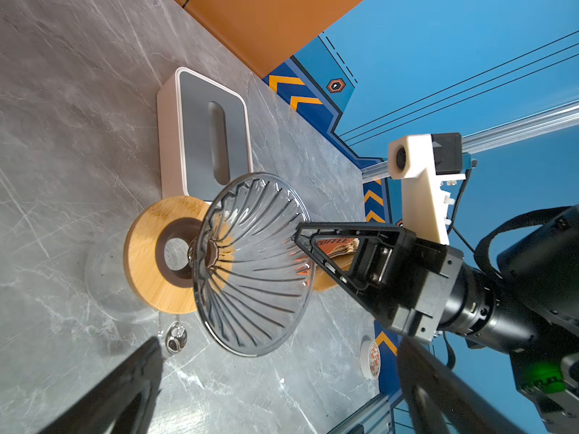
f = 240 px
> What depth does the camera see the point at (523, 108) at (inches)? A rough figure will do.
27 in
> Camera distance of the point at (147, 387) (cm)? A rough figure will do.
8 cm
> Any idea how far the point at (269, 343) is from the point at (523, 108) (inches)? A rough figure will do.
36 in
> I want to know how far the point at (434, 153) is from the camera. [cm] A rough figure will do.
19 cm
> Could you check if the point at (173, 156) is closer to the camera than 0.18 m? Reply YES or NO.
NO
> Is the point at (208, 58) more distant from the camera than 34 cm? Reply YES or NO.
YES
